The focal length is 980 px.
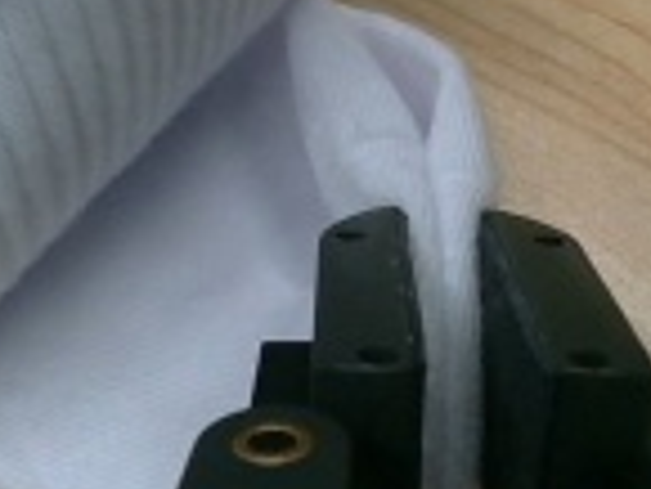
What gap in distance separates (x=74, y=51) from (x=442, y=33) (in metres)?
0.062

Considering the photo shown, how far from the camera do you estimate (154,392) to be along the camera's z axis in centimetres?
10.9

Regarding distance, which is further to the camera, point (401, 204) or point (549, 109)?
point (549, 109)

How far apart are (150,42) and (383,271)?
0.041 metres

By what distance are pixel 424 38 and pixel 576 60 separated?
2.4cm

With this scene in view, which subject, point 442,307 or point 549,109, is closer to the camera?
point 442,307

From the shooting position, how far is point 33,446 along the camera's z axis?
4.15 inches

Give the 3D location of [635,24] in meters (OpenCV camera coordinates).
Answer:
(0.045, -0.032, 0.141)

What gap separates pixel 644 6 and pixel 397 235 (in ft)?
0.226

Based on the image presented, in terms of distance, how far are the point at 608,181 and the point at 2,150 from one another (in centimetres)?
7.6

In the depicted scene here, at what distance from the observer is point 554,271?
89mm

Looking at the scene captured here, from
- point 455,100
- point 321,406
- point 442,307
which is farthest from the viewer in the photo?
point 455,100

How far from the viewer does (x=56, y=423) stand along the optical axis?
107 mm

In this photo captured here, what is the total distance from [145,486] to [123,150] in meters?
0.035

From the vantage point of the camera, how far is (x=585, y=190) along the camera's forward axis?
12.9 centimetres

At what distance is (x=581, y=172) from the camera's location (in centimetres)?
13.0

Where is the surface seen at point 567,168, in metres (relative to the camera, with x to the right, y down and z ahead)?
(0.033, -0.010, 0.131)

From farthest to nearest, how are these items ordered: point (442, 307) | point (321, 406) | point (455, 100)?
point (455, 100), point (442, 307), point (321, 406)

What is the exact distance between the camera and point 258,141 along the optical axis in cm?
13.0

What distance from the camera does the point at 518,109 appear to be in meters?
0.137

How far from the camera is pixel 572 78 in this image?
0.139 metres

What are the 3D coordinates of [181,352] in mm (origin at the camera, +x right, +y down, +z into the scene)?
(-16, 12, 112)

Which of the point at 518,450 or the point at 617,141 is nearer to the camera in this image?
the point at 518,450
